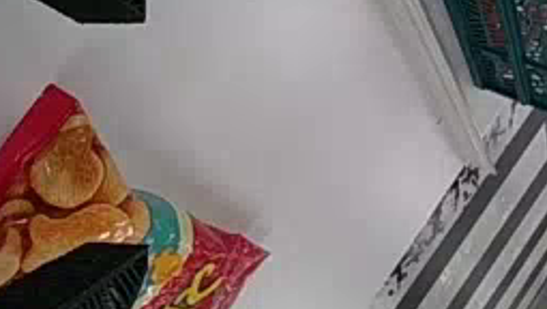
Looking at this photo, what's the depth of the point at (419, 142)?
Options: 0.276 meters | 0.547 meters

0.547 meters

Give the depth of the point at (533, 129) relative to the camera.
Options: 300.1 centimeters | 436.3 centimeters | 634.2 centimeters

300.1 centimeters

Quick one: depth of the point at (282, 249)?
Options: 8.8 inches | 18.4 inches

18.4 inches

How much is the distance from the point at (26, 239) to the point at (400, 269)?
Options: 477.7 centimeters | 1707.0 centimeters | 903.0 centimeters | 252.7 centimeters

252.7 centimeters

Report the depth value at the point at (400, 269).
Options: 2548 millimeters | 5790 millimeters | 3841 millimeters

2548 millimeters

